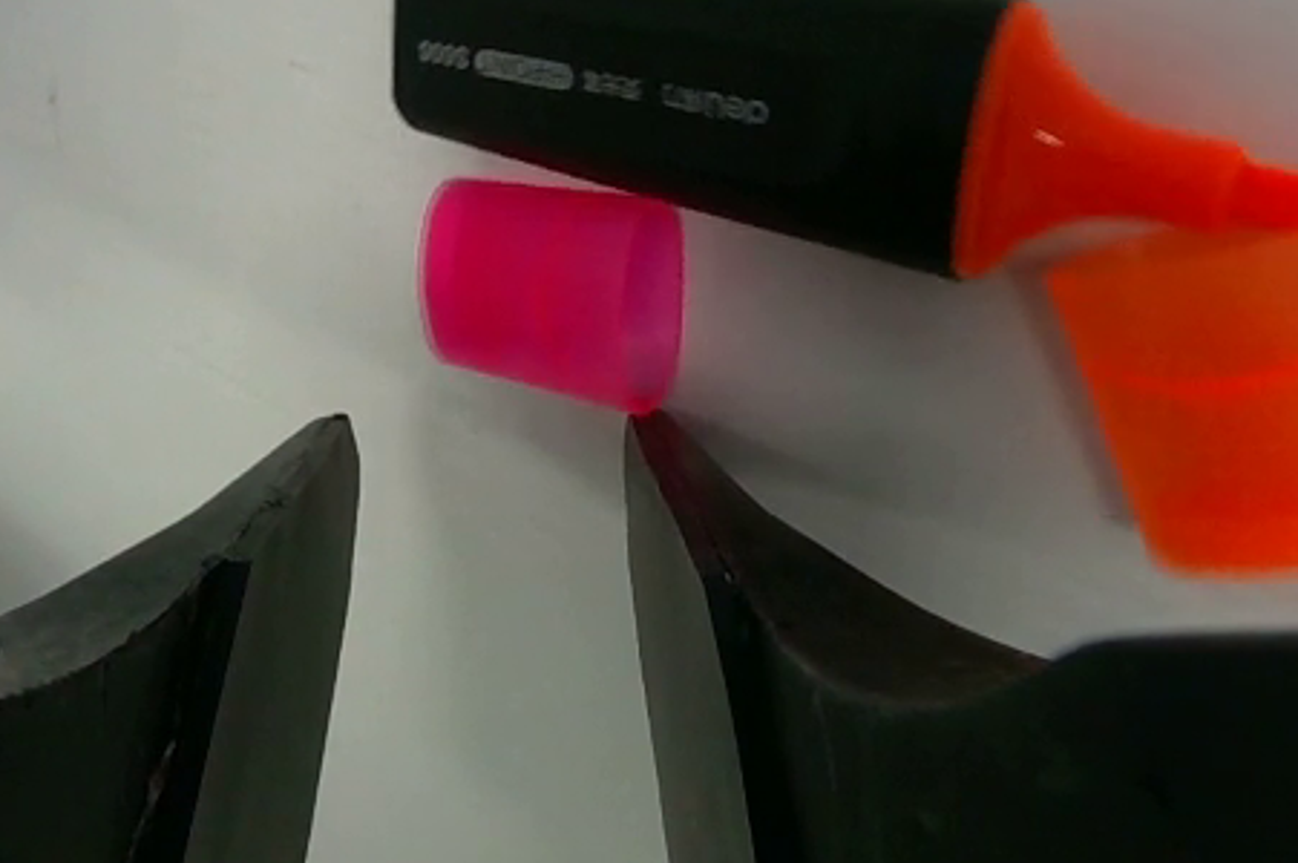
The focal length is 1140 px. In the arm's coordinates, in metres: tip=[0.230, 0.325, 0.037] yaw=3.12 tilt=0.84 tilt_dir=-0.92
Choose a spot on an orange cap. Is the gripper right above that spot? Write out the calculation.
Orange cap: at (1259, 401)
Spot straight below the gripper: (547, 409)
Error right in the image: about 0.084 m
Error up in the image: about 0.021 m
Image right, in the arm's axes = (cos(yaw), sin(yaw)) = (cos(3.12), sin(3.12)) = (-1.000, 0.022)
Image up, in the arm's axes = (-sin(yaw), cos(yaw)) = (-0.022, -1.000)
Move = error right * image right + error up * image up = 0.084 * (-1.000, 0.022) + 0.021 * (-0.022, -1.000) = (-0.084, -0.019) m
Target = tip + move = (0.230, 0.325) + (-0.084, -0.019) = (0.146, 0.306) m
Length of the move = sqrt((-0.084)^2 + (-0.019)^2) = 0.086 m
Lined up (within 0.02 m)? 0.086 >= 0.02, so no
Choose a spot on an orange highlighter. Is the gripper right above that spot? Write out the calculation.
Orange highlighter: at (697, 107)
Spot straight below the gripper: (547, 409)
Error right in the image: about 0.030 m
Error up in the image: about 0.045 m
Image right, in the arm's axes = (cos(yaw), sin(yaw)) = (cos(3.12), sin(3.12)) = (-1.000, 0.022)
Image up, in the arm's axes = (-sin(yaw), cos(yaw)) = (-0.022, -1.000)
Move = error right * image right + error up * image up = 0.030 * (-1.000, 0.022) + 0.045 * (-0.022, -1.000) = (-0.031, -0.044) m
Target = tip + move = (0.230, 0.325) + (-0.031, -0.044) = (0.199, 0.281) m
Length of the move = sqrt((-0.031)^2 + (-0.044)^2) = 0.054 m
Lined up (within 0.02 m)? 0.054 >= 0.02, so no
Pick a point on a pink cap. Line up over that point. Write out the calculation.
Pink cap: at (554, 294)
Spot straight below the gripper: (547, 409)
Error right in the image: about 0.012 m
Error up in the image: about 0.021 m
Image right, in the arm's axes = (cos(yaw), sin(yaw)) = (cos(3.12), sin(3.12)) = (-1.000, 0.022)
Image up, in the arm's axes = (-sin(yaw), cos(yaw)) = (-0.022, -1.000)
Move = error right * image right + error up * image up = 0.012 * (-1.000, 0.022) + 0.021 * (-0.022, -1.000) = (-0.012, -0.021) m
Target = tip + move = (0.230, 0.325) + (-0.012, -0.021) = (0.218, 0.304) m
Length of the move = sqrt((-0.012)^2 + (-0.021)^2) = 0.024 m
Lined up already (within 0.02 m)? 0.024 >= 0.02, so no
